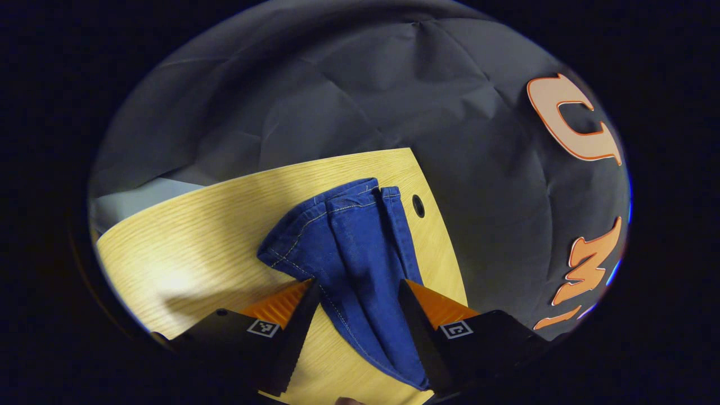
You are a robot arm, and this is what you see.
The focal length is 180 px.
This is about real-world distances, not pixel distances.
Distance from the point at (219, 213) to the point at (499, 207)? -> They're about 599mm apart.
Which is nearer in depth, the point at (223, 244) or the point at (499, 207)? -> The point at (223, 244) is the nearer one.
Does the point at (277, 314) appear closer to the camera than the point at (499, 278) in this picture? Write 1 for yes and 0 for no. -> 1
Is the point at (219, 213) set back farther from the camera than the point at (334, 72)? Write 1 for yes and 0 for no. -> 0
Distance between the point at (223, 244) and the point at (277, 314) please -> Somewhere around 78mm.
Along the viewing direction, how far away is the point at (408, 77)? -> Depth: 374mm.
